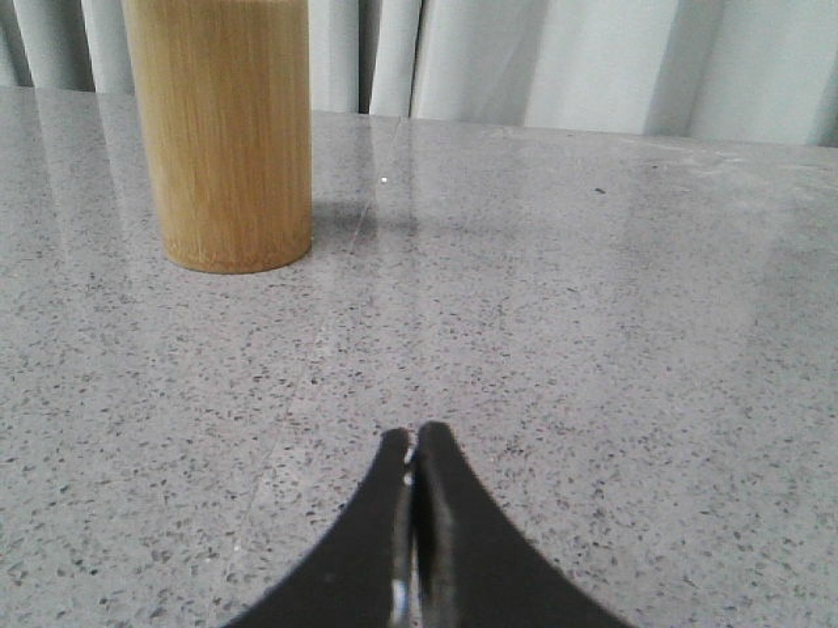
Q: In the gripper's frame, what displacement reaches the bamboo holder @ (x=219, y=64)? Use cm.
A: left 8.8, up 6.7 and forward 19.7
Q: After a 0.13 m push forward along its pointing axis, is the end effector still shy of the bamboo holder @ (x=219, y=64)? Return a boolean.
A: True
